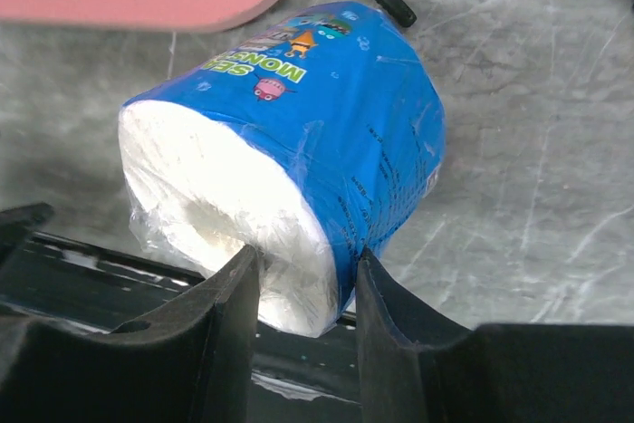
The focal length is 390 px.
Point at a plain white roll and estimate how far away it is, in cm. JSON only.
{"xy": [219, 198], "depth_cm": 13.6}
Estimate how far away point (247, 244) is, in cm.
14.3
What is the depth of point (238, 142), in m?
0.117
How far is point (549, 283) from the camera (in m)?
0.288
